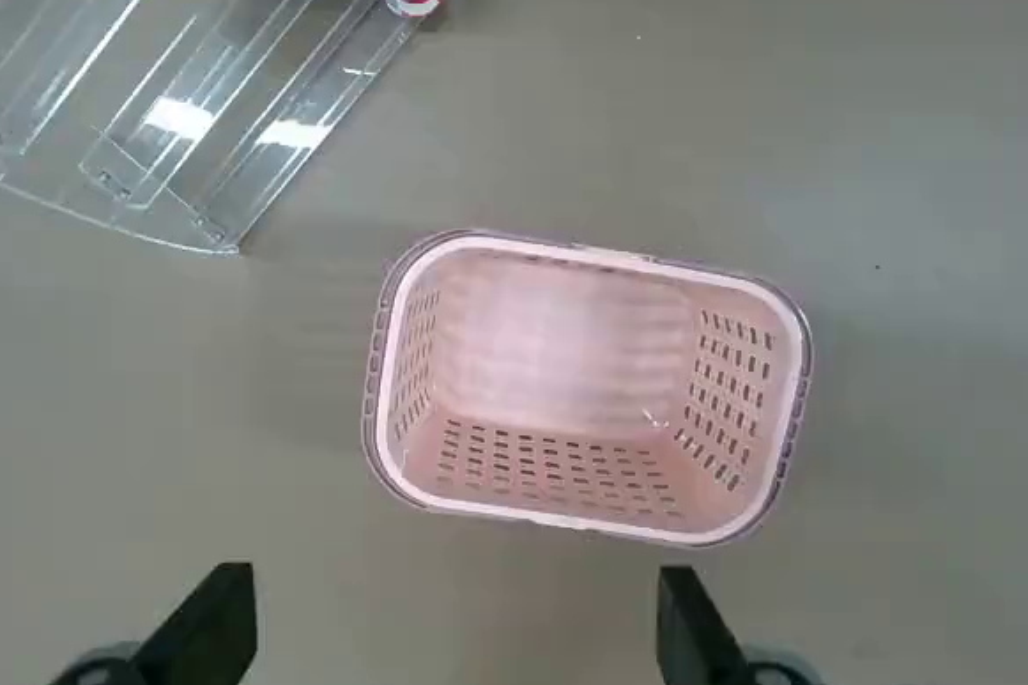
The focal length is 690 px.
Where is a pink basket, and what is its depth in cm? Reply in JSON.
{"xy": [558, 386], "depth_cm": 64.4}
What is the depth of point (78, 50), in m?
0.579
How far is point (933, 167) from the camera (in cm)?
61.6
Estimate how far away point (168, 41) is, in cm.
58.0
